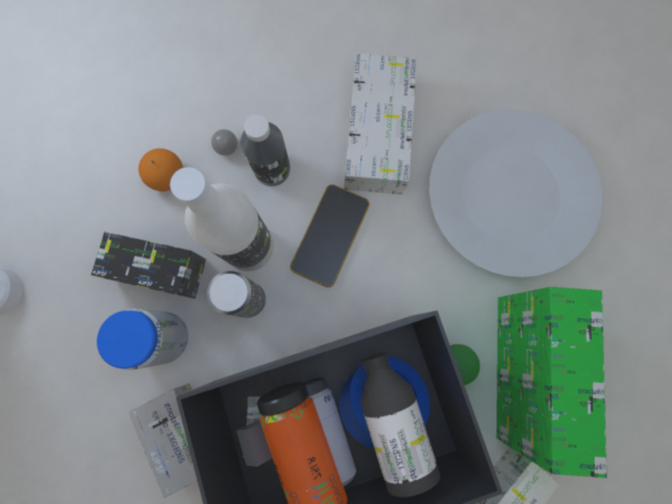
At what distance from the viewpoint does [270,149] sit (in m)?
0.601

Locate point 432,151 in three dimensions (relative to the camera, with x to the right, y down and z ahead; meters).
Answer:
(0.151, -0.157, 0.728)

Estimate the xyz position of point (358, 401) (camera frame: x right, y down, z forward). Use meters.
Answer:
(0.028, 0.186, 0.581)

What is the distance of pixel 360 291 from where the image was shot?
0.691 meters

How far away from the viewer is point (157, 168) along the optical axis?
66.0 cm

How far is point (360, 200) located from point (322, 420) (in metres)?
0.319

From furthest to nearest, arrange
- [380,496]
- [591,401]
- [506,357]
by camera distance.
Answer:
[506,357]
[380,496]
[591,401]

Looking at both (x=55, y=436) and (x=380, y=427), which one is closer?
(x=380, y=427)

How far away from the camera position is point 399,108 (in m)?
0.670

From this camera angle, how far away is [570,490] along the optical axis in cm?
64.6

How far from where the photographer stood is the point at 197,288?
2.251ft

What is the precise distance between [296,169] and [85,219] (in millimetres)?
329

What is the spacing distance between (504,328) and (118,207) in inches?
23.52

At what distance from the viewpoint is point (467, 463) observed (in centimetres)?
59.0

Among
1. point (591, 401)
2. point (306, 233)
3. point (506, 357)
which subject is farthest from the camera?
point (306, 233)

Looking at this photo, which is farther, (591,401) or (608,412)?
(608,412)

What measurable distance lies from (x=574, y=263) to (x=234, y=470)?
1.863 feet

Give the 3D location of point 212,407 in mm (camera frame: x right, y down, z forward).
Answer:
(-160, 202, 603)

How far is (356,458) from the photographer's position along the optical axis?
0.648m

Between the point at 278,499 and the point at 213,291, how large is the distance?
0.312 metres

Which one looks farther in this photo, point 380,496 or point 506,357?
point 506,357

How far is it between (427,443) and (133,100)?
659 mm

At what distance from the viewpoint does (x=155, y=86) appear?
0.743 m
